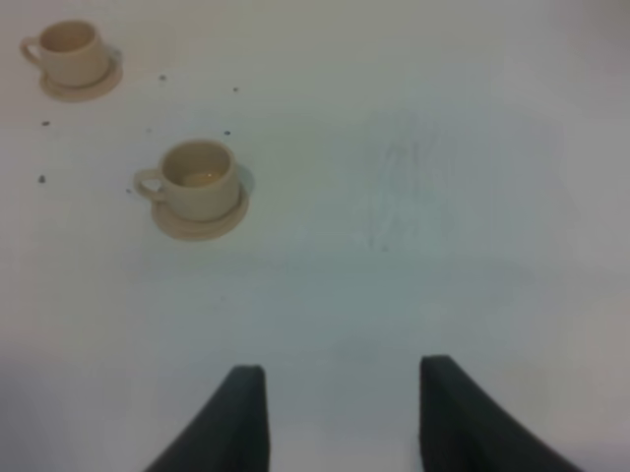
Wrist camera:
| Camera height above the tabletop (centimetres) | 34 |
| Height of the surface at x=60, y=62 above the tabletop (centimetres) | 4 |
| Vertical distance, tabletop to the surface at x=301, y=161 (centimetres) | 0 |
